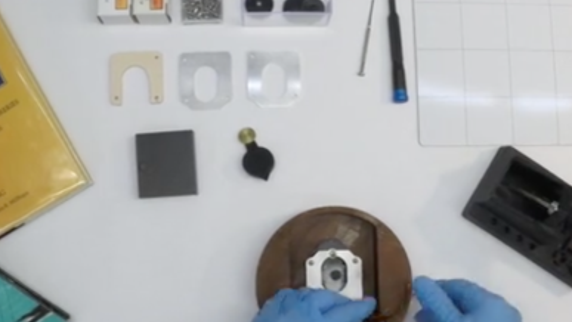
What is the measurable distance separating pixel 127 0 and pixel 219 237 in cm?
36

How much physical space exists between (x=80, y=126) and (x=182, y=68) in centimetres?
17

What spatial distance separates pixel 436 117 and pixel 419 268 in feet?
0.71

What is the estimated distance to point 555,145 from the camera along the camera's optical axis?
3.21ft

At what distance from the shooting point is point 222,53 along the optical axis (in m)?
0.93

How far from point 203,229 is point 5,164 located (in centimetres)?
29

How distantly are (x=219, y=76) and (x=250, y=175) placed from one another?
151 mm

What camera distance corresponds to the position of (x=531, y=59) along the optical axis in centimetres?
99

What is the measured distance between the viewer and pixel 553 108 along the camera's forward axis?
983 millimetres

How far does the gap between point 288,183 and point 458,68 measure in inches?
11.9

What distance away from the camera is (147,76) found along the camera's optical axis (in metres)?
0.92

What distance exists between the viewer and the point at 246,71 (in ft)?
3.08

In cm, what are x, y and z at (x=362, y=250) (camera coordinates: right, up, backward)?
(10, -12, -90)

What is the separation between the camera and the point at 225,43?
94 cm

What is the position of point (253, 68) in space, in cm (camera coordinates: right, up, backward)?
(-5, 13, -94)

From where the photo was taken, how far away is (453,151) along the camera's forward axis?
0.96 meters

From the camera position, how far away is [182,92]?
92 centimetres

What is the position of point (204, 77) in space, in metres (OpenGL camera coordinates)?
(-0.12, 0.12, -0.93)
